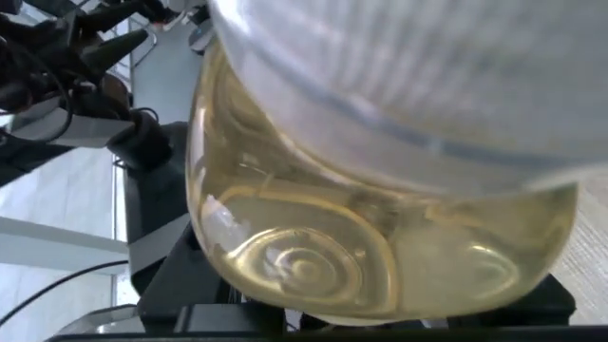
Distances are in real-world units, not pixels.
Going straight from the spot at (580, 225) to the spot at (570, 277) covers 5.2 cm.
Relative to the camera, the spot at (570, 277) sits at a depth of 28.2 cm.
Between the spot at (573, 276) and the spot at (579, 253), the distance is 2.4 cm.
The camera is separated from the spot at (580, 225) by 29.5 cm.
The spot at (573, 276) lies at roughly 28.2 cm from the camera.
